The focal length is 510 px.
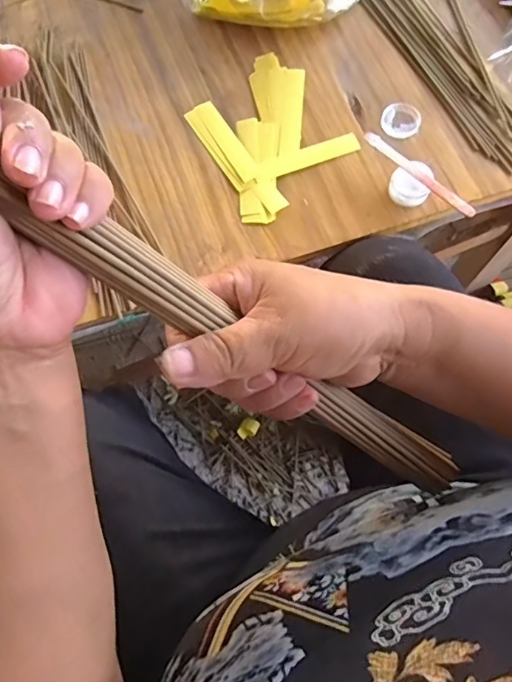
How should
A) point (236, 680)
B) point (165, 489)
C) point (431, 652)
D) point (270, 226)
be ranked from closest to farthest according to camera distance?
point (431, 652) < point (236, 680) < point (165, 489) < point (270, 226)

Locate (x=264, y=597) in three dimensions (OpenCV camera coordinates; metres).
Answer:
(0.004, 0.120, 0.247)

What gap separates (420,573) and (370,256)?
27.7 centimetres

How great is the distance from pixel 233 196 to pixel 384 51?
242 mm

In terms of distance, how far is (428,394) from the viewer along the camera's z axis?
0.276m

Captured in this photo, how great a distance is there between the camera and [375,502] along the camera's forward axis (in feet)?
1.265

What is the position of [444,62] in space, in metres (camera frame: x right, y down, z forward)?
(0.198, -0.294, 0.530)

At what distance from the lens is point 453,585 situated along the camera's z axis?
8.40 inches

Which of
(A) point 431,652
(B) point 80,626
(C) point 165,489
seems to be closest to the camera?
(A) point 431,652

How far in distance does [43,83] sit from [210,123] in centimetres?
18.3

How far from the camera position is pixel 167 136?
507mm

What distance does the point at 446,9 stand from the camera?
553 millimetres

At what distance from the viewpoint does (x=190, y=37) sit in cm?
54.8

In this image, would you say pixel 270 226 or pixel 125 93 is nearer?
pixel 270 226

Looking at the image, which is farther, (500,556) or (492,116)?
(492,116)

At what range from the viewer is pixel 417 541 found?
0.248m

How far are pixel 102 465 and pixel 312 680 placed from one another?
0.239m

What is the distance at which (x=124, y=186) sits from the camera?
48.4 cm

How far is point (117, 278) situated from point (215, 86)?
40.5cm

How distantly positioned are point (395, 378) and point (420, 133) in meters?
0.339

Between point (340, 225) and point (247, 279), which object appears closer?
point (247, 279)

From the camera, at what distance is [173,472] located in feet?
1.448

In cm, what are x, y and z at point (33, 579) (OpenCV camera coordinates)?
(-9.4, 10.0, 21.8)
